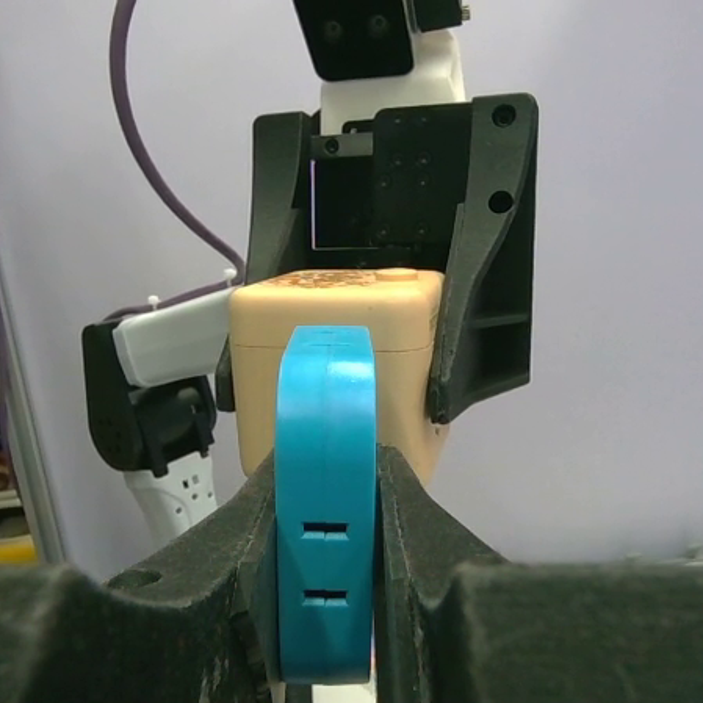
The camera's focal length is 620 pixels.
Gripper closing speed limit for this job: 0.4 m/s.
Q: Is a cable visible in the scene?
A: Yes, a purplish-grey one.
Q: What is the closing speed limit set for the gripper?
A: 0.4 m/s
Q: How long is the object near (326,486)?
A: 6.3 centimetres
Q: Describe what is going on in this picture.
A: A bright blue, rounded object is held between dark gripper fingers close to the camera. Behind it, a black and white robot arm grips a tan block-like object from above. The background is a plain pale wall.
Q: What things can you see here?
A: A blue object, a tan block-like object, dark gripper fingers, a black and white robot arm, a cable and a pale wall.
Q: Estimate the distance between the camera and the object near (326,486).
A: 9.6 centimetres
